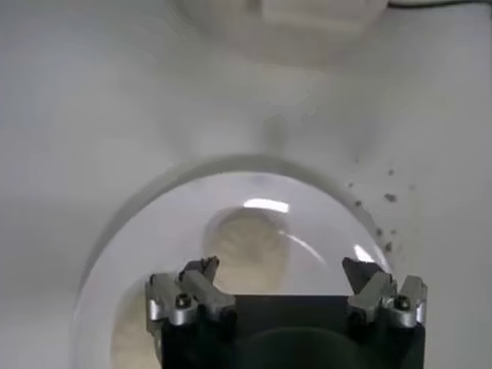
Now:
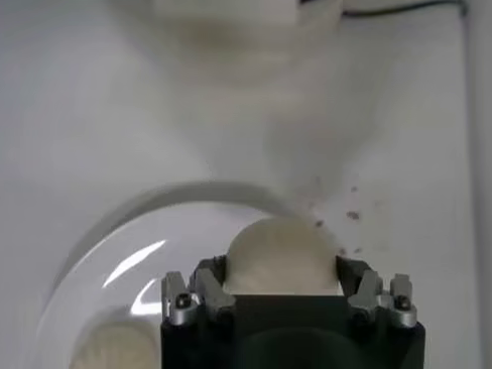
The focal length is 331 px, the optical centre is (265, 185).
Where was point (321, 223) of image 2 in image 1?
[359, 203]
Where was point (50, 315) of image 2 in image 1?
[93, 276]
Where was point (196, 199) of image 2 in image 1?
[239, 170]
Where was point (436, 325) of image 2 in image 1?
[463, 307]
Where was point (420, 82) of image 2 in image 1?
[454, 75]
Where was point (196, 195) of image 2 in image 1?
[240, 166]
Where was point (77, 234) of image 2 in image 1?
[119, 198]
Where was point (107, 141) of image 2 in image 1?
[153, 107]
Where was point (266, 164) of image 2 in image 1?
[309, 142]
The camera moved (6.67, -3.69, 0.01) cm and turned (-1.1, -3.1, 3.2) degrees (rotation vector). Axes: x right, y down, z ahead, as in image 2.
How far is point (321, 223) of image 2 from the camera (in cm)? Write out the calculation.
Same point in image 1: (359, 203)
Lens distortion: small
Without the rotation = (359, 203) rotated by (1.1, 3.1, -3.2) degrees = (379, 191)
Disparity in x = 379 - 321 = 58 px
Pixels from centre = 379 - 265 = 114 px
Depth = (focal length × move right - pixels from centre × move ahead) / disparity = (331 × 6.67 - 114 × 0.01) / 58 = (2207.77 - 1.14) / 58 = 2206.63 / 58 = 38.0 cm
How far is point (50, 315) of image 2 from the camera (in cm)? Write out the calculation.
Same point in image 1: (93, 276)
Lens distortion: small
Without the rotation = (93, 276) rotated by (1.1, 3.1, -3.2) degrees = (121, 276)
Disparity in x = 121 - 50 = 71 px
Pixels from centre = 121 - 265 = -144 px
Depth = (focal length × move right - pixels from centre × move ahead) / disparity = (331 × 6.67 - (-144) × 0.01) / 71 = (2207.77 - (-1.44)) / 71 = 2209.21 / 71 = 31.1 cm
